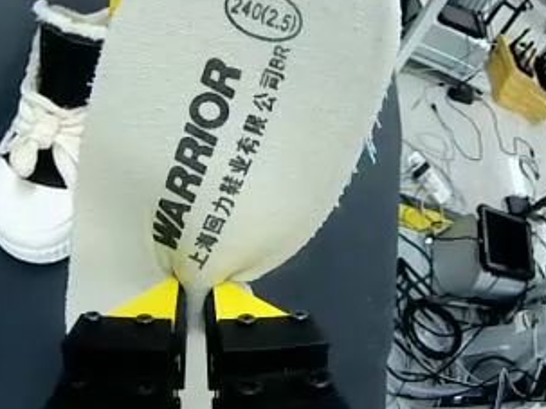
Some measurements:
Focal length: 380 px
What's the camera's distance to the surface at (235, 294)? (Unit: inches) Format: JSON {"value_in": 4.1}
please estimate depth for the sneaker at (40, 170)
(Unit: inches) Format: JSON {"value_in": 8.4}
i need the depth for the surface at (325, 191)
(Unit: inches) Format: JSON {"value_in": 3.8}
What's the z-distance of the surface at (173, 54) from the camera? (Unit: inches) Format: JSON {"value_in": 3.2}
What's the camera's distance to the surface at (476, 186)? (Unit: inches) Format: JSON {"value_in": 61.8}
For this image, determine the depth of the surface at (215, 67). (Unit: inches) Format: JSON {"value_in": 3.2}
